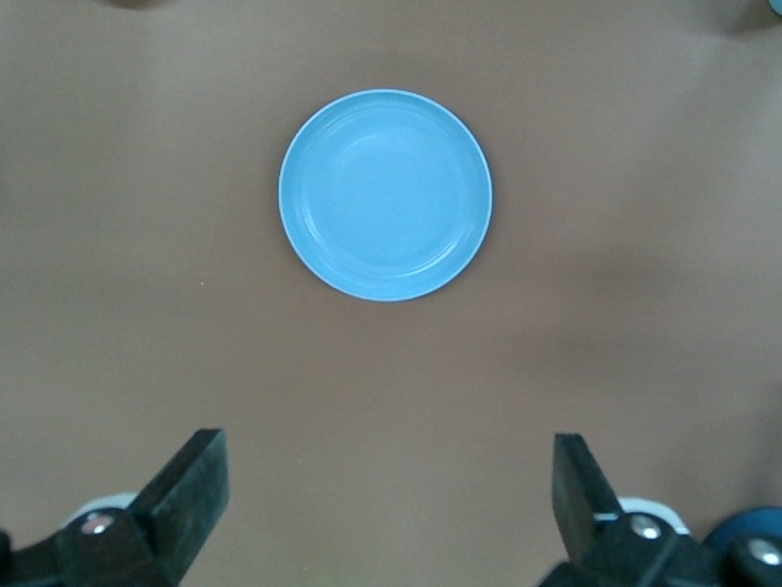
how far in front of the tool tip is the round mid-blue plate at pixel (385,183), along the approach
Around 38.2 cm forward.

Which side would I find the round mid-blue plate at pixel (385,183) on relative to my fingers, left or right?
I'd say left.

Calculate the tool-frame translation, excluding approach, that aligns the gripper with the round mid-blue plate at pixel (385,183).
You'd move 3.0 cm left and 7.4 cm up.

